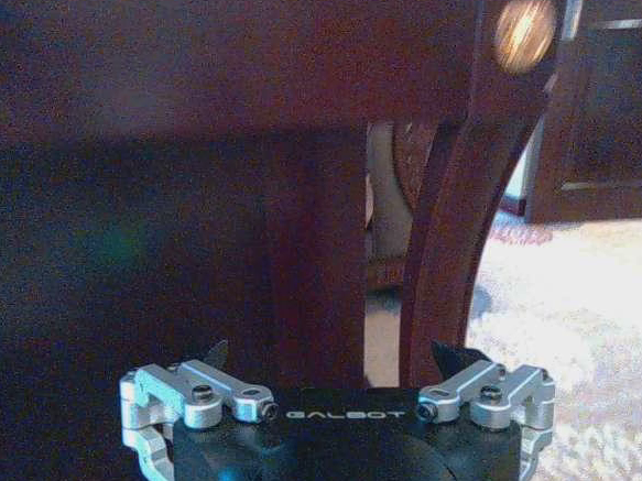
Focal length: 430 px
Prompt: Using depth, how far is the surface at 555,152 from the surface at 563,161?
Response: 6 cm

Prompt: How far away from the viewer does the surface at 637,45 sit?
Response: 171 cm

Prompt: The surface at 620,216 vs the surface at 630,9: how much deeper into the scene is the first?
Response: 30 cm

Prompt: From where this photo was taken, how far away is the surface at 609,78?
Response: 175 cm

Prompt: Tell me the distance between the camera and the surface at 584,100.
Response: 178 cm

